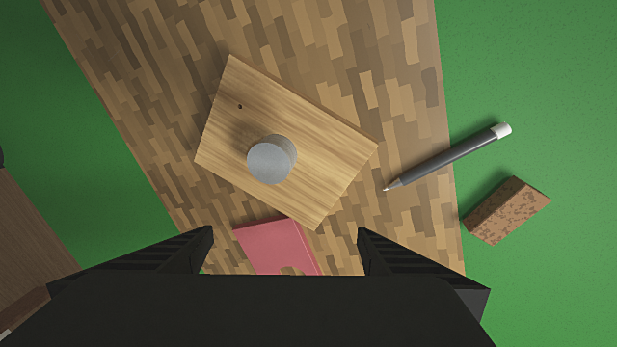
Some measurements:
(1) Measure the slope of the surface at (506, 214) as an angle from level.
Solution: 0°
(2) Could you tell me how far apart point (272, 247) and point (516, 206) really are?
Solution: 23 centimeters
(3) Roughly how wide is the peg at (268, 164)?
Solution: 4 centimeters
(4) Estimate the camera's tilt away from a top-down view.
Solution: 27°
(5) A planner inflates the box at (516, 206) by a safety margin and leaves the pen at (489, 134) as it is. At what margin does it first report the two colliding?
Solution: 4 centimeters
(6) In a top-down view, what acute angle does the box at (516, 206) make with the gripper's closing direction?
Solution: 63°
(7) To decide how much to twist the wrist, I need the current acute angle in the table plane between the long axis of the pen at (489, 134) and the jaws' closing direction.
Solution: 39°
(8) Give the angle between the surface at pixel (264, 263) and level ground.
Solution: 0°
